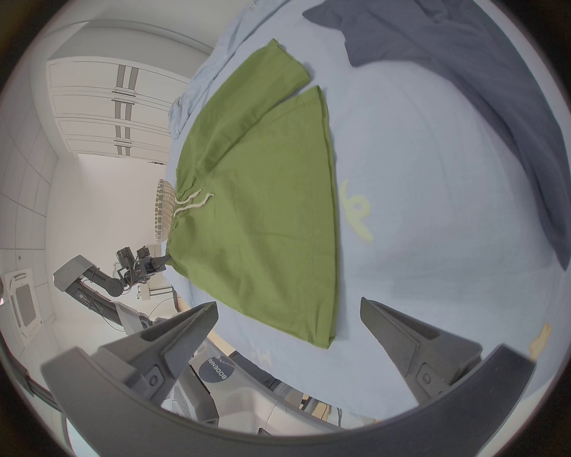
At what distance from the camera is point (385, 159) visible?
9.9 cm

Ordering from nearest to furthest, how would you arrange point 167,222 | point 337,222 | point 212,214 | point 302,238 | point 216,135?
point 337,222
point 302,238
point 216,135
point 212,214
point 167,222

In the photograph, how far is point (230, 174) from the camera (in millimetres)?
245

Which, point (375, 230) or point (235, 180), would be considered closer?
point (375, 230)

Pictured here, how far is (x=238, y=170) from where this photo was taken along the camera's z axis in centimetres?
23.2

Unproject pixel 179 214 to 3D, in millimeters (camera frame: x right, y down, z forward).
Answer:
(-330, -46, 421)

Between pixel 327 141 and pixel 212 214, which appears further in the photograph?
pixel 212 214

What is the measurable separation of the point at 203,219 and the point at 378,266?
0.345m

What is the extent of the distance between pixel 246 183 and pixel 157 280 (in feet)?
11.803

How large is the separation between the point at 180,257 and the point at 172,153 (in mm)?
988

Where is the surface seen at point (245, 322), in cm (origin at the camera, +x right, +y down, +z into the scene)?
(-6.2, 14.6, 21.3)

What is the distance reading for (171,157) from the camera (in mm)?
892

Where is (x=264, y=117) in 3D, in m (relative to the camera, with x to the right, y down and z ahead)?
(-0.029, -0.160, 0.191)

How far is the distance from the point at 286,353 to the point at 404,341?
159 mm

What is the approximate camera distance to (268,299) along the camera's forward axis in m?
0.170

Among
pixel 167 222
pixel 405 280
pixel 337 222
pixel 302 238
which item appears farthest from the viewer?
pixel 167 222

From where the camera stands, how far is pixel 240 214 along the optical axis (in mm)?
215

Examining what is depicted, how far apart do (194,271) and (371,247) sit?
31.4 cm

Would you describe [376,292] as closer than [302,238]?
Yes

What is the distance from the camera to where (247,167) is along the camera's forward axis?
0.216 metres

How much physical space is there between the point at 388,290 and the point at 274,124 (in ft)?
0.730

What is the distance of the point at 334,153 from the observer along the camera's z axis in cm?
12.8

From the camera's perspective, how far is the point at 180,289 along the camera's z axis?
0.524 metres
